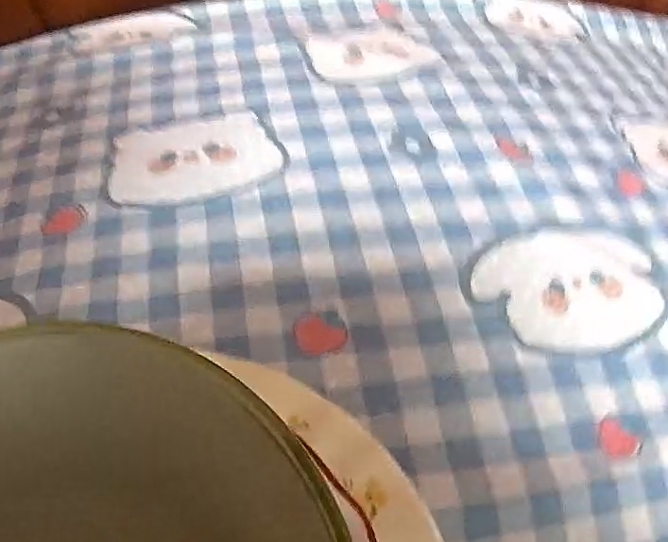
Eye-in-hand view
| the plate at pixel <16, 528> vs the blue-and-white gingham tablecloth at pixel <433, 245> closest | The plate |
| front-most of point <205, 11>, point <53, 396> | Point <53, 396> |
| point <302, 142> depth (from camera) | 33.5 cm |
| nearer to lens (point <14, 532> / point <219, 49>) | Point <14, 532> |
